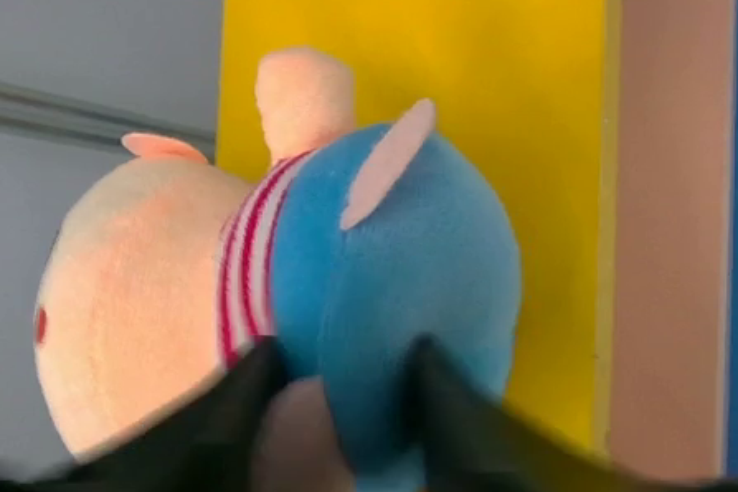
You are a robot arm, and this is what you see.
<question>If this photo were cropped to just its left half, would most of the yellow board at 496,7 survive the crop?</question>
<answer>No.</answer>
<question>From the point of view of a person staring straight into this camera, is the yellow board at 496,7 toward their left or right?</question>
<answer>Left.</answer>
